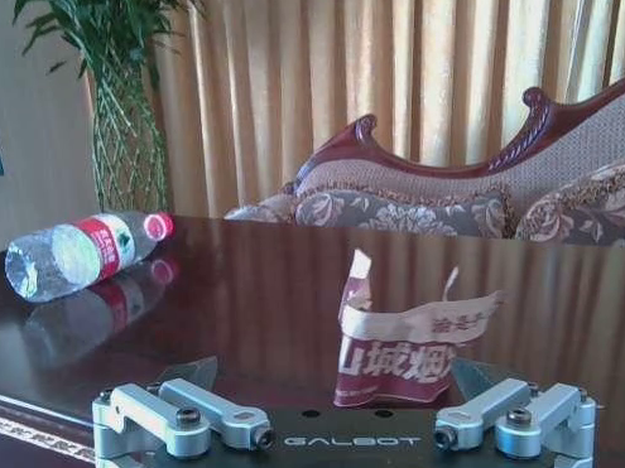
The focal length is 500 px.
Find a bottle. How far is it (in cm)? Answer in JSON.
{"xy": [52, 263], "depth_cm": 46.2}
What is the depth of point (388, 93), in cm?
229.3
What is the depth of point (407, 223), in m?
1.574
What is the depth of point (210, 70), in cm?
257.6
